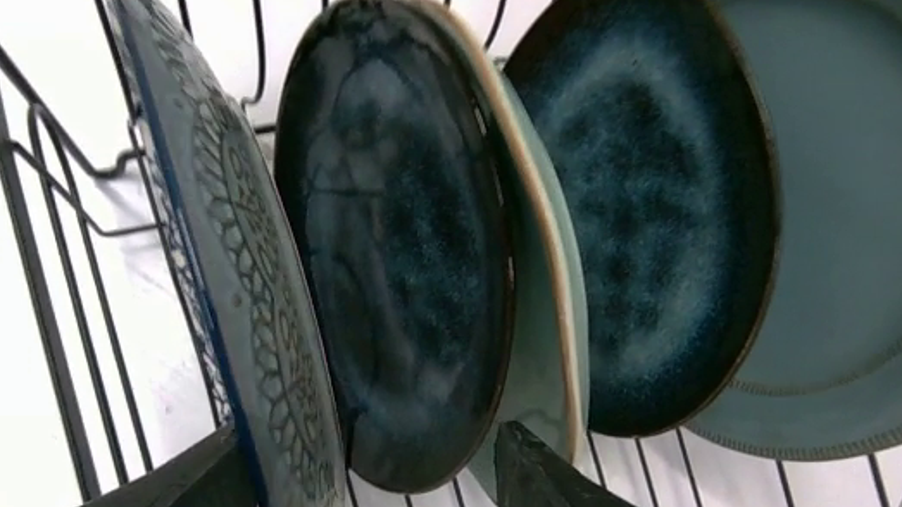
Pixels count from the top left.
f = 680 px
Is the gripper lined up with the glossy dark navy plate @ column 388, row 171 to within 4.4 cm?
yes
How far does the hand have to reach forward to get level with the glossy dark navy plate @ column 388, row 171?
about 13.0 cm
